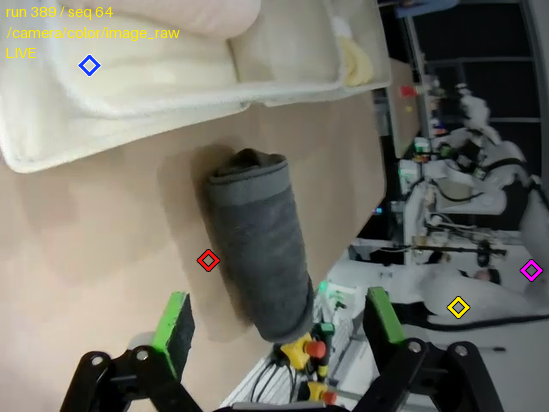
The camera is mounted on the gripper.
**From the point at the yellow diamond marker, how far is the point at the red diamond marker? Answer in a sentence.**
The actual distance between the point at the yellow diamond marker and the point at the red diamond marker is close to 66.6 centimeters.

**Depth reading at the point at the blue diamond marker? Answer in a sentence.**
Along the camera's viewing axis, the point at the blue diamond marker is 19.8 centimeters out.

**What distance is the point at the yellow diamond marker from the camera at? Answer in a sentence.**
In camera coordinates, the point at the yellow diamond marker has a depth of 66.5 centimeters.

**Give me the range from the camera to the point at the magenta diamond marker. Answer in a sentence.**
The point at the magenta diamond marker appears at a camera distance of 287.3 centimeters.

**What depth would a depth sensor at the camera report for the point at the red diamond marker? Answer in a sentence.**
The distance between the lens and the point at the red diamond marker is 31.9 centimeters.

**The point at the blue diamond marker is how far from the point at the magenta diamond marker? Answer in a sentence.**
The 3D distance between the point at the magenta diamond marker and the point at the blue diamond marker comes to 437.6 centimeters.

